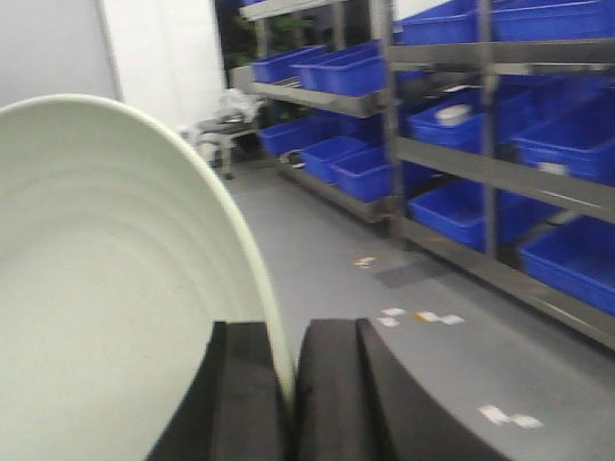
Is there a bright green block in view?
no
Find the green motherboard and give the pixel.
not in frame
